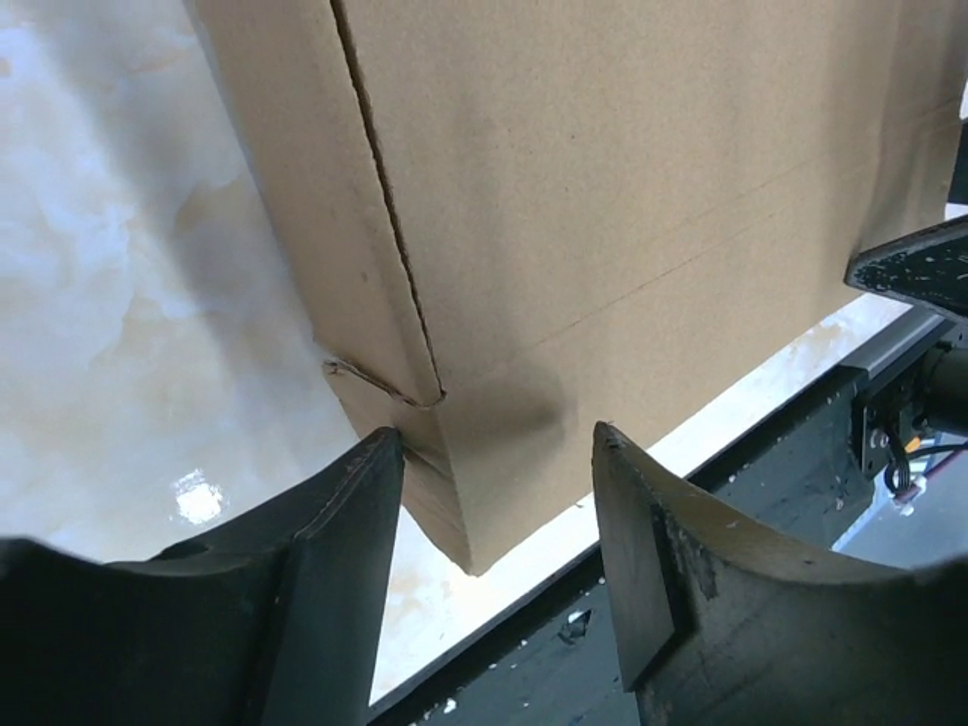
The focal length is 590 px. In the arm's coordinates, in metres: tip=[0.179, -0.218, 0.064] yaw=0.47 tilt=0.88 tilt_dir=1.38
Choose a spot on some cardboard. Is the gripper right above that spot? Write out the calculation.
Cardboard: at (555, 215)
Where the gripper would land: (495, 439)
Error right in the image ≈ 0.009 m
Error up in the image ≈ 0.055 m
Image right, in the arm's axes = (cos(yaw), sin(yaw)) = (cos(0.47), sin(0.47)) = (0.892, 0.453)
Image up, in the arm's axes = (-sin(yaw), cos(yaw)) = (-0.453, 0.892)
Move = error right × image right + error up × image up = 0.009 × (0.892, 0.453) + 0.055 × (-0.453, 0.892) = (-0.017, 0.053) m
Target = tip + move = (0.179, -0.218) + (-0.017, 0.053) = (0.162, -0.165) m
Distance to move = √((-0.017)² + 0.053²) = 0.056 m
Lined up (within 0.02 m)? 0.056 ≥ 0.02, so no
